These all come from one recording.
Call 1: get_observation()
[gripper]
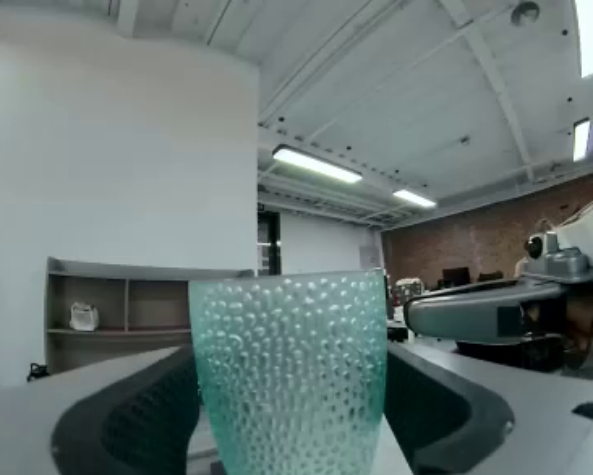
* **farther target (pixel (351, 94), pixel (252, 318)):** pixel (351, 94)
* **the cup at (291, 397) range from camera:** 74 millimetres
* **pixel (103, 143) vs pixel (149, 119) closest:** pixel (103, 143)
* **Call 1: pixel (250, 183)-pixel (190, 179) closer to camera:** pixel (190, 179)
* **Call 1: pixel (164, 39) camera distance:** 1206 millimetres
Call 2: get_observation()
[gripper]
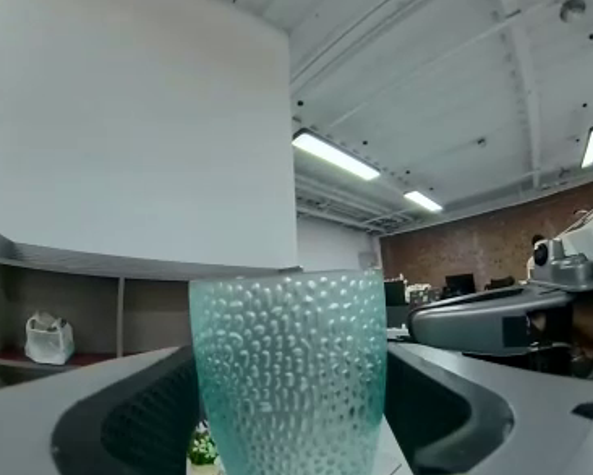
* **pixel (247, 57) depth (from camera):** 1078 millimetres
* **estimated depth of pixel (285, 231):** 1021 millimetres
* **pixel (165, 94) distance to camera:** 763 millimetres
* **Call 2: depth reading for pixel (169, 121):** 761 millimetres
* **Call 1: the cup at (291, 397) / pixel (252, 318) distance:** 31 millimetres
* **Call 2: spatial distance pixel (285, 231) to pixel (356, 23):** 1557 millimetres
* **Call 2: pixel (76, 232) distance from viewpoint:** 529 millimetres
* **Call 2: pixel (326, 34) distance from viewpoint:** 1436 millimetres
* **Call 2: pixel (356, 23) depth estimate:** 1335 millimetres
